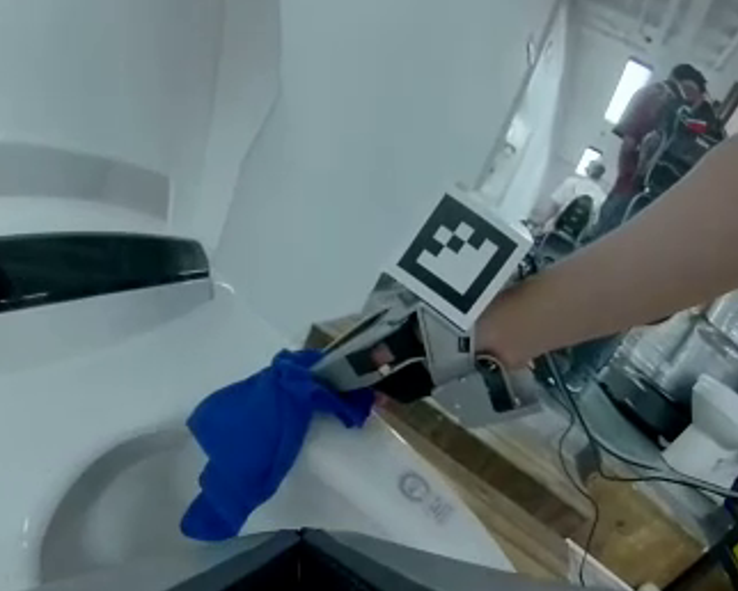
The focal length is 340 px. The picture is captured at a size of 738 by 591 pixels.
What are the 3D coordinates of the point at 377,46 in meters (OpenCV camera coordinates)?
(0.036, -0.564, 0.731)

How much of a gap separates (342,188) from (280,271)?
0.875ft

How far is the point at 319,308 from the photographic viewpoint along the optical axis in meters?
1.112

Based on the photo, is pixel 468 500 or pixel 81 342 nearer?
pixel 81 342

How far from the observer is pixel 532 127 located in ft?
8.770

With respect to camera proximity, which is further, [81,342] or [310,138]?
[310,138]

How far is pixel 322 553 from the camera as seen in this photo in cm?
8.0

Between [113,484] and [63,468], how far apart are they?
0.036 m

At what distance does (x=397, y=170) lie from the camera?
1.112m

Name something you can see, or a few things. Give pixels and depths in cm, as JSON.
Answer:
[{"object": "round logo", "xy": [420, 491], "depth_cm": 25.4}, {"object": "raised lid", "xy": [131, 62], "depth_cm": 24.6}]

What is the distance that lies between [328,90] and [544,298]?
2.088ft

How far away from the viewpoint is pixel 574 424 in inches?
46.57

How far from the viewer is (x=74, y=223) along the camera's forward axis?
207mm

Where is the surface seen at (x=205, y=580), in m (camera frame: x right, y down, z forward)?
(-0.034, 0.063, 0.055)

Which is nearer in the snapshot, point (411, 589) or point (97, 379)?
point (411, 589)

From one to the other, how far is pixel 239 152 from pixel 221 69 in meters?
0.095

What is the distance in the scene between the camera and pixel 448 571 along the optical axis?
0.069 meters

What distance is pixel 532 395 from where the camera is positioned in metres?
0.243
